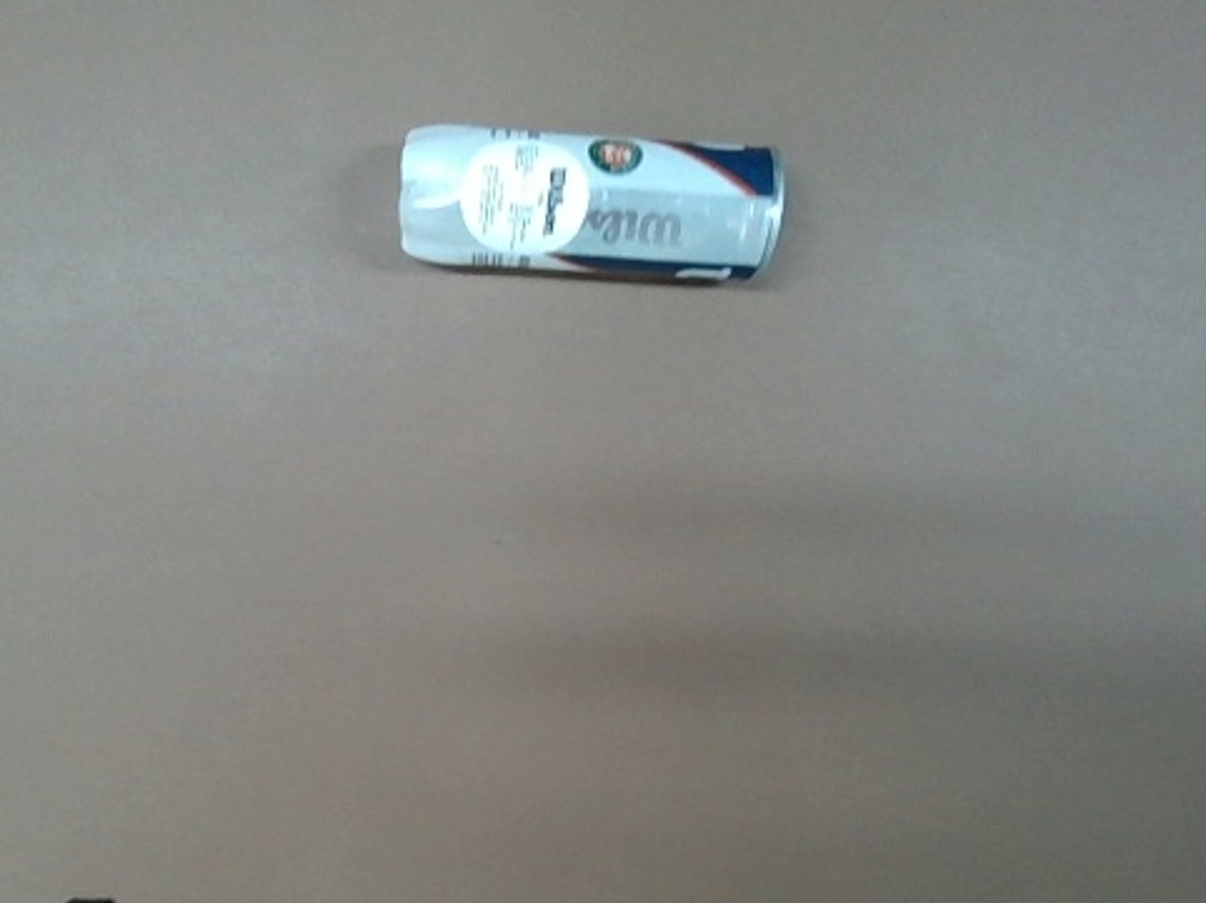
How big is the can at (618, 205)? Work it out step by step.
Real size ≈ 21.1 cm
Opposite edges: (402, 192), (781, 216)
Size in the image = √((781 − 402)² + (216 − 192)²) = 380 px
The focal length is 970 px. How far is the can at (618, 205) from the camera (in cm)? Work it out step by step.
Distance = focal length × real size / size in the image = 970 × 21.1 / 380 = 53.9 cm
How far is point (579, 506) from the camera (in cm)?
64.1
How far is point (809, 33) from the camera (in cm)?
57.9
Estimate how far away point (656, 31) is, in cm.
57.9
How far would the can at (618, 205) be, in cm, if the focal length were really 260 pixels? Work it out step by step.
Distance = focal length × real size / size in the image = 260 × 21.1 / 380 = 14.4 cm
